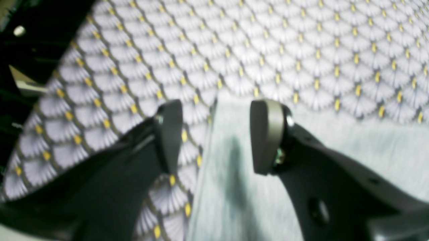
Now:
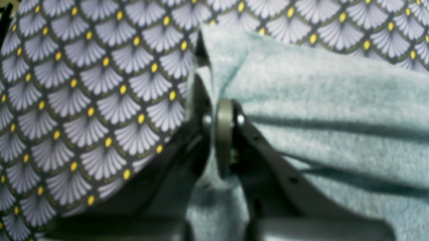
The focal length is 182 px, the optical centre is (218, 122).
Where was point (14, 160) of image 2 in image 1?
out of view
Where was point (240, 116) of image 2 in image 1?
moved
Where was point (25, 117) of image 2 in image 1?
out of view
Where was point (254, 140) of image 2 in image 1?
on the gripper
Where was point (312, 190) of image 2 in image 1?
on the gripper
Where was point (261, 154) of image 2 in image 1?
on the gripper
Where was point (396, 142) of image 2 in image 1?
out of view
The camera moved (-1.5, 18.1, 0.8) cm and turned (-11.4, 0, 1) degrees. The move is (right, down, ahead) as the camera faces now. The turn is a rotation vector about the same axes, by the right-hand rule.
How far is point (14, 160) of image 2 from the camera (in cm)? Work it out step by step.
In image 1: out of view, so can't triangulate
Depth ≈ 13.5 cm
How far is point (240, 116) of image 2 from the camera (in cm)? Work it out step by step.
In image 1: it moved, so can't triangulate
Depth ≈ 10.0 cm
